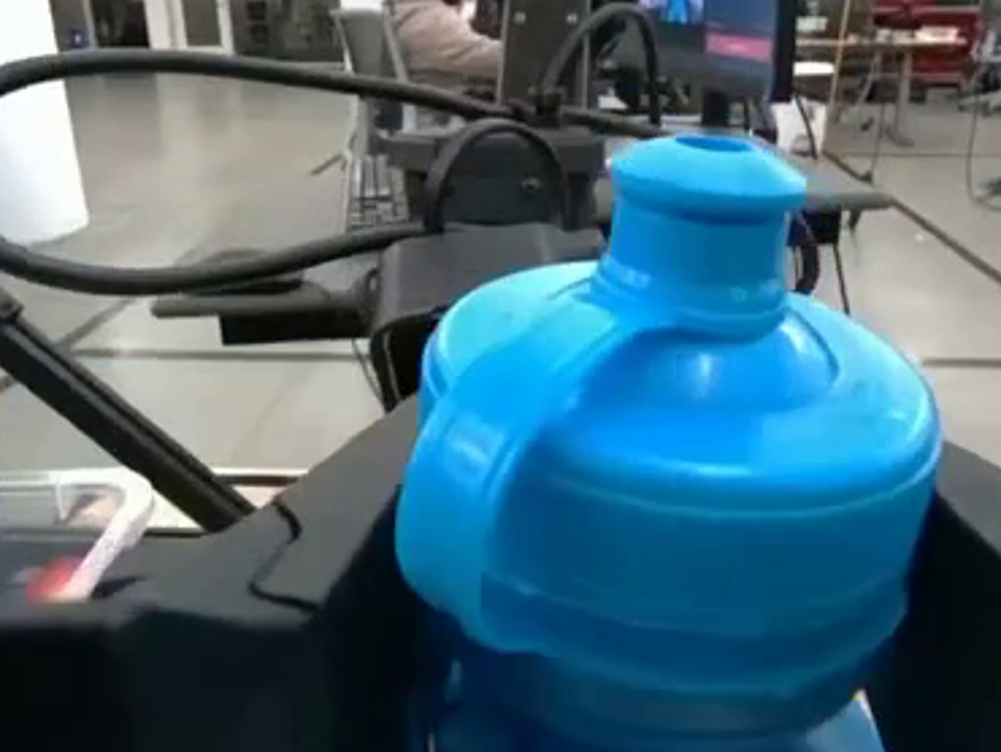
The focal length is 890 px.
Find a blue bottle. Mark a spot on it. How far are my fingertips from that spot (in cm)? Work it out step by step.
Where the fingertips would meet: pixel (631, 433), depth ≈ 10.9 cm
Blue bottle: pixel (664, 504), depth ≈ 6.5 cm
Ahead = object depth − fingertip depth = 6.5 − 10.9 = -4.4 cm
Right of the fingertips ≈ -0.2 cm
Down from the fingertips ≈ -0.2 cm
Straight-line distance = √(ahead² + right² + down²) = √((-4.4)² + (-0.2)² + (-0.2)²) = 4.4 cm
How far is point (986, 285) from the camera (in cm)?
349.1
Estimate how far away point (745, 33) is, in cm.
78.0
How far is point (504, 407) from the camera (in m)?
0.068
